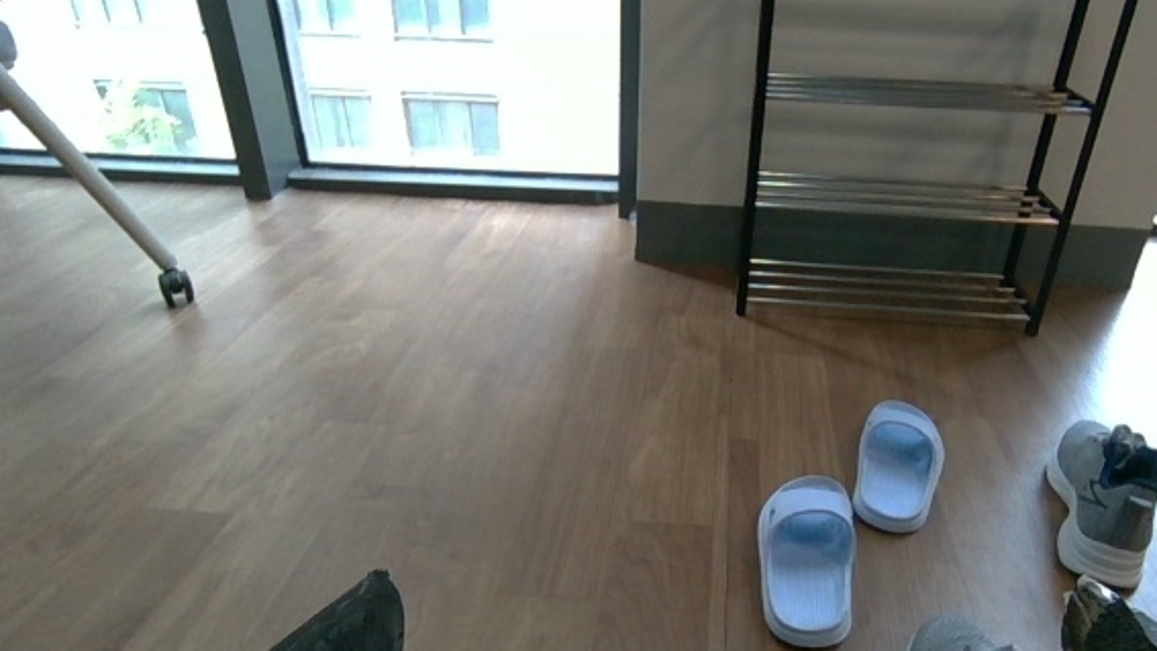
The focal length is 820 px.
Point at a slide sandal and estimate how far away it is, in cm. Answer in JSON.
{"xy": [805, 525], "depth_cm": 79.6}
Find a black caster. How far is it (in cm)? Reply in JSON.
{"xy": [174, 280], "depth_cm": 136.6}
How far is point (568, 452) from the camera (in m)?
1.003
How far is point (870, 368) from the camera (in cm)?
117.6
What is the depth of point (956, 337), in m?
1.264
